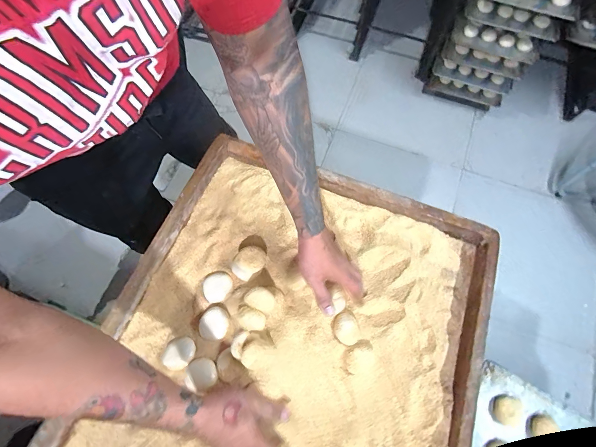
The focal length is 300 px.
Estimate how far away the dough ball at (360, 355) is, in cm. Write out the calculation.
Edges: (359, 340), (359, 373)
True size ≈ 5.5 cm
Apparent size = 373 - 340 = 33 px
Depth = focal length * true size / apparent size = 300 * 5.5 / 33 = 50.0 cm
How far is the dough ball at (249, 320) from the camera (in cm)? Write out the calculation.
Edges: (236, 318), (266, 318)
True size ≈ 4.8 cm
Apparent size = 266 - 236 = 30 px
Depth = focal length * true size / apparent size = 300 * 4.8 / 30 = 48.0 cm
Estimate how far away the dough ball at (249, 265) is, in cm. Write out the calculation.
Edges: (233, 273), (262, 250)
True size ≈ 6.9 cm
Apparent size = sqrt((262 - 233)^2 + (273 - 250)^2) = 37 px
Depth = focal length * true size / apparent size = 300 * 6.9 / 37 = 55.9 cm
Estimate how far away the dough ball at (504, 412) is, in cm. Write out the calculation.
Edges: (489, 410), (523, 410)
True size ≈ 6.1 cm
Apparent size = 523 - 489 = 34 px
Depth = focal length * true size / apparent size = 300 * 6.1 / 34 = 53.8 cm
